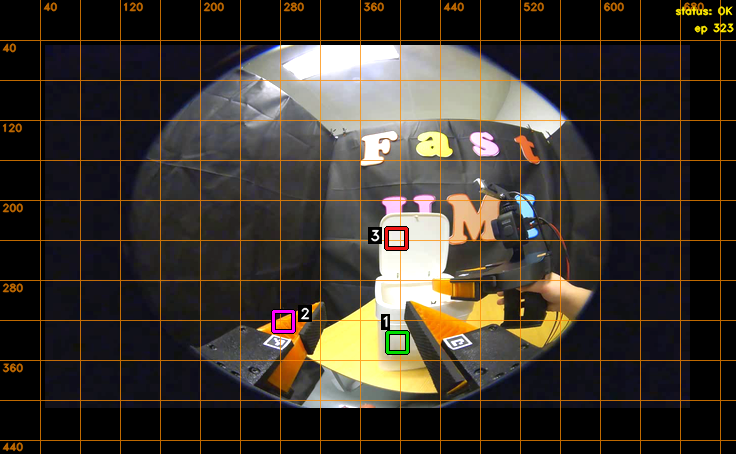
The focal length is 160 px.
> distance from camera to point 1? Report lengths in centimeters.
22.2
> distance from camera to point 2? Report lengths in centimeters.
8.5
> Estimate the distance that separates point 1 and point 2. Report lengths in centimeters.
24.6
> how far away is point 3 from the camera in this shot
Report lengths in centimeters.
39.0
